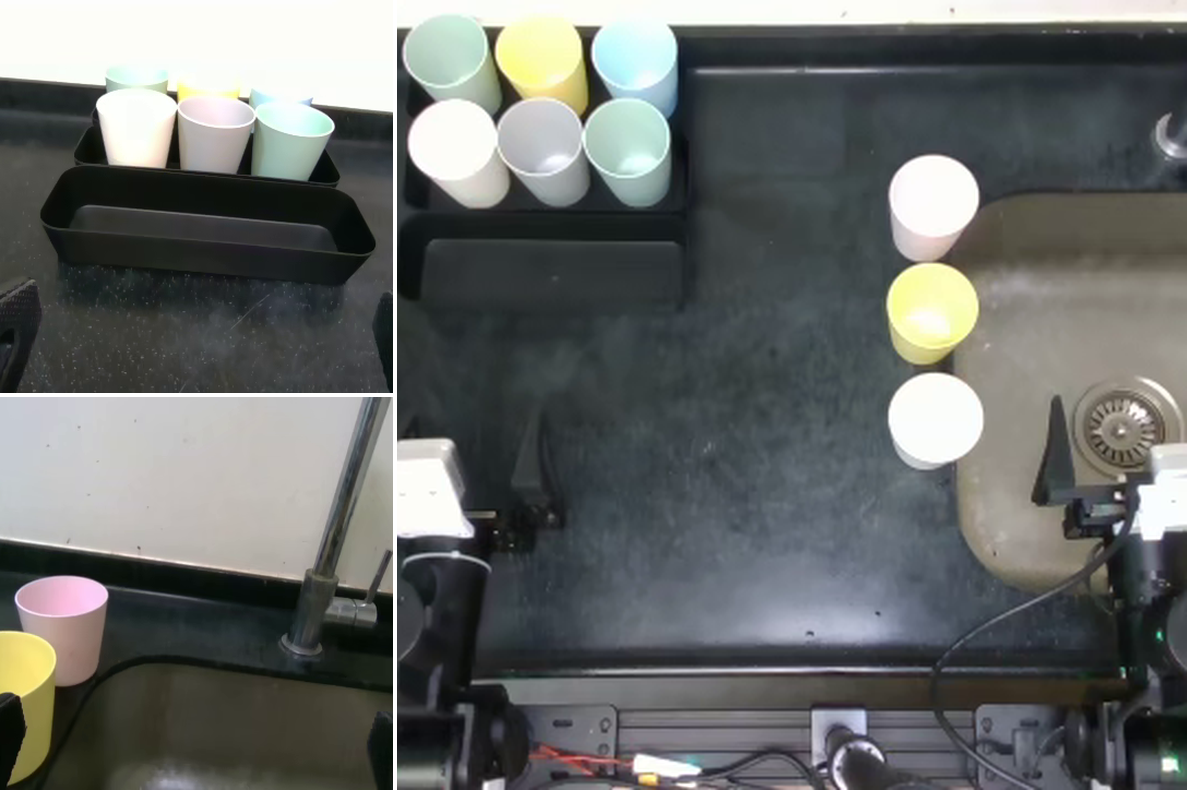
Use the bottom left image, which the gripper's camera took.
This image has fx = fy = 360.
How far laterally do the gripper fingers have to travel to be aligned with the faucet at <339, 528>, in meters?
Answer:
right 0.110 m
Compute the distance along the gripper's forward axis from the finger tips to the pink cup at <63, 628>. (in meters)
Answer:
about 0.130 m
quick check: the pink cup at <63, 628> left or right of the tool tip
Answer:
left
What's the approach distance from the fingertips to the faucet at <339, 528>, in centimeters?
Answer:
about 23.6 cm
